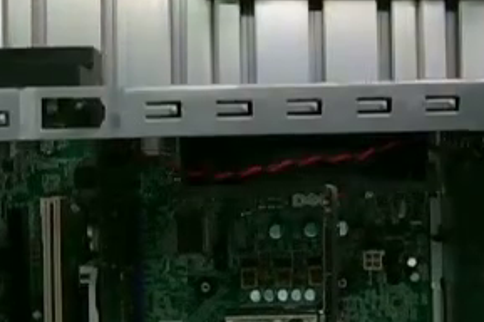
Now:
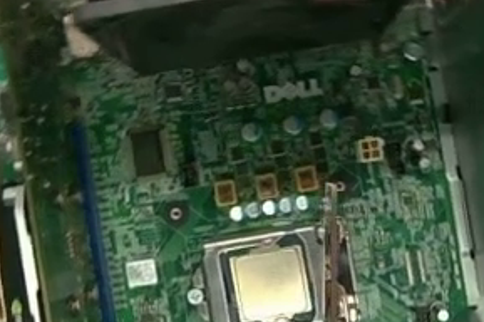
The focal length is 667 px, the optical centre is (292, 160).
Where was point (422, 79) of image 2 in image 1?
[423, 204]
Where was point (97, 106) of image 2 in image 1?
[154, 189]
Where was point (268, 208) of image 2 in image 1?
[282, 295]
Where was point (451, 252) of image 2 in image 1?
out of view
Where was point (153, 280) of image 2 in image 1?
out of view
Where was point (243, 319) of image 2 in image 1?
out of view
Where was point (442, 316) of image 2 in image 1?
out of view
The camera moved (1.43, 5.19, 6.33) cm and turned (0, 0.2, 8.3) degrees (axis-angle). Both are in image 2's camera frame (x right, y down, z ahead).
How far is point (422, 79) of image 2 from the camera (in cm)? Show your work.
Match in image 1: (423, 204)
Lens distortion: small
Corrected for the turn = (423, 204) rotated by (0, -0.2, -8.3) degrees = (426, 185)
Parallax in y = 185 − 79 = 106 px
Pixels from centre = 185 − 160 = 25 px
Depth = (focal length × move down − pixels from centre × move ahead) / parallax = (667 × 5.19 − 25 × 6.33) / 106 = (3461.73 − 158.25) / 106 = 3303.48 / 106 = 31.2 cm
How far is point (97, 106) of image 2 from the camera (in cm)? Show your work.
Match in image 1: (154, 189)
Lens distortion: small
Corrected for the turn = (154, 189) rotated by (0, -0.2, -8.3) degrees = (157, 209)
Parallax in y = 209 − 106 = 103 px
Pixels from centre = 209 − 160 = 49 px
Depth = (focal length × move down − pixels from centre × move ahead) / parallax = (667 × 5.19 − 49 × 6.33) / 103 = (3461.73 − 310.17) / 103 = 3151.56 / 103 = 30.6 cm
